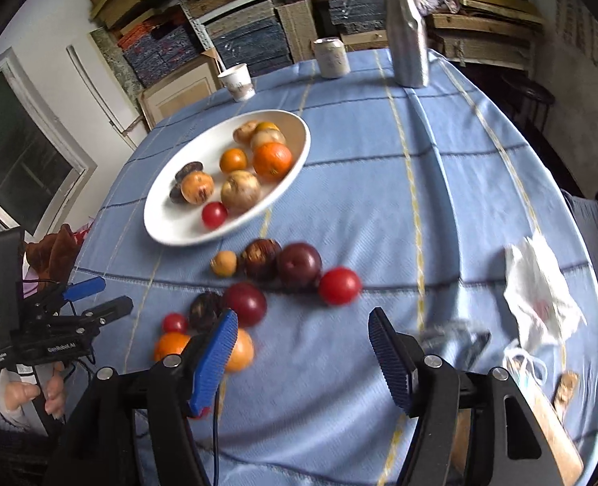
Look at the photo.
Prompt: Please tell me whether pixel (297, 367) or pixel (106, 183) is farther from the camera.
Response: pixel (106, 183)

Prompt: I'd like the distance from the camera to pixel (371, 355). In inches, please.
Response: ~6.6 inches

Prompt: Estimate depth: pixel (339, 321). In inches, please.
Response: ~7.5 inches

